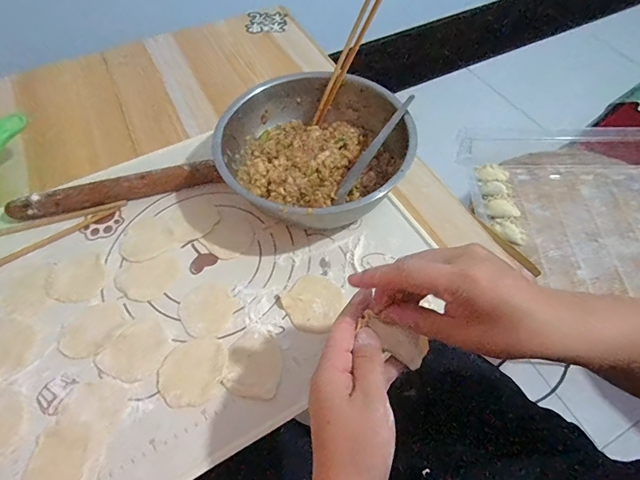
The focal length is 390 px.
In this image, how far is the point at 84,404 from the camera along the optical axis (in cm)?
37.0

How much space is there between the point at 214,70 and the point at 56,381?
20.16 inches

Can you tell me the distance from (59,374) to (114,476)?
115mm

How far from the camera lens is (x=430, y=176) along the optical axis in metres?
0.514

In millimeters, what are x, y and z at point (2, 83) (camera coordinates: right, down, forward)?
(-533, -263, 670)

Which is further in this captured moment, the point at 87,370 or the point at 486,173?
the point at 486,173

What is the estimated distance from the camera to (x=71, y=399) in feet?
1.222

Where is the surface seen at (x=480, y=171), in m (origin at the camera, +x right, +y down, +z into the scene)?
(0.260, -0.111, 0.619)

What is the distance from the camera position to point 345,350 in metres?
0.271

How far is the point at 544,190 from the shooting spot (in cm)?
61.5

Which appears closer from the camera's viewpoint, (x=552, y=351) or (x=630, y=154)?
(x=552, y=351)

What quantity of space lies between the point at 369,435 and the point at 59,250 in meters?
0.419

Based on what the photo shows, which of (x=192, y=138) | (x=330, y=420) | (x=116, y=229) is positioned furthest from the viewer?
(x=192, y=138)

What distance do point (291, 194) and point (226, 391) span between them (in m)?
0.235

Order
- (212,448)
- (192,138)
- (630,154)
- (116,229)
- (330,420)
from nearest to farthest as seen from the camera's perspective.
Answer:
(330,420) → (212,448) → (116,229) → (192,138) → (630,154)

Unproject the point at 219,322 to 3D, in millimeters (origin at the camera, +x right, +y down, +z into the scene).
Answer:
(-105, 87, 411)

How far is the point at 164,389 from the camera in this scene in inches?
14.84

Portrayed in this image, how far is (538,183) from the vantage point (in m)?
0.623

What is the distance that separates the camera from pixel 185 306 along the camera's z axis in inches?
16.63

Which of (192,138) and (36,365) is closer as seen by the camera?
(36,365)

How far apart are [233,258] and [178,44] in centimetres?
46.9

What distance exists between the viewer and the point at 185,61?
0.670m

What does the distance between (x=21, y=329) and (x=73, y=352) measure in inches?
2.63
